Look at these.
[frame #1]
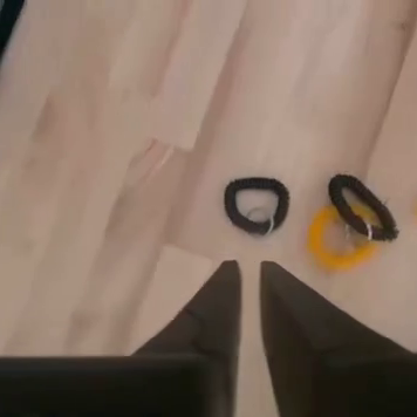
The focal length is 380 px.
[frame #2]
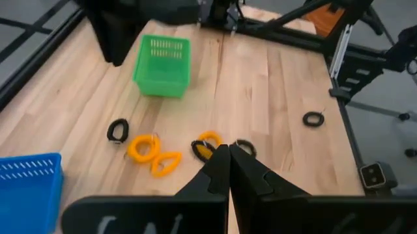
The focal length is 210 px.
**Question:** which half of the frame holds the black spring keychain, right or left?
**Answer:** left

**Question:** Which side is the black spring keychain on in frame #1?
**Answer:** right

